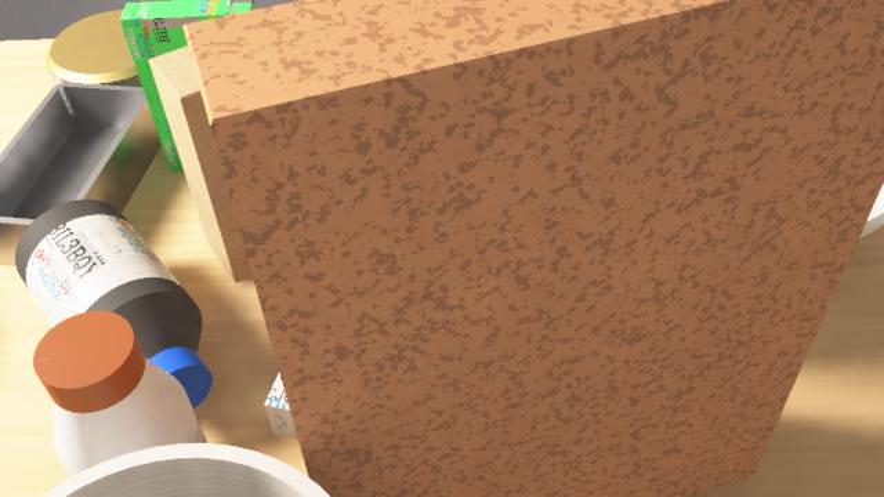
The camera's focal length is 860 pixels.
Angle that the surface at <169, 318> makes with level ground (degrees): 47 deg
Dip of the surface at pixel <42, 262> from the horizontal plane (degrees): 41 deg
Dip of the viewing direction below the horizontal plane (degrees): 46 deg
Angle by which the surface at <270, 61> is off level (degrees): 0 deg
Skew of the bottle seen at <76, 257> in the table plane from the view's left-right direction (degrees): 51 deg
